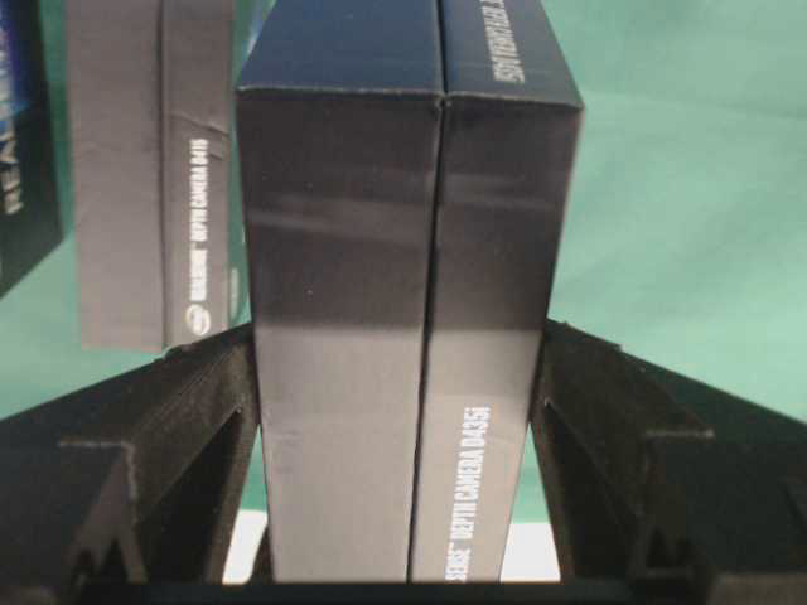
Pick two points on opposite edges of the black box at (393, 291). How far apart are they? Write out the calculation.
Real span ≈ 4.5 cm
Endpoints: (251, 291), (550, 291)
Apparent span = 550 - 251 = 299 px
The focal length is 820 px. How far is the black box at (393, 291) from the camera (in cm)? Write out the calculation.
Distance = focal length * real span / apparent span = 820 * 4.5 / 299 = 12.3 cm
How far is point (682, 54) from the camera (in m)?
0.352
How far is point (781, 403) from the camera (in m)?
0.416
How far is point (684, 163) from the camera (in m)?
0.370
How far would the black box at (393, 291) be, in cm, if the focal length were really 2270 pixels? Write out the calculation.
Distance = focal length * real span / apparent span = 2270 * 4.5 / 299 = 34.2 cm
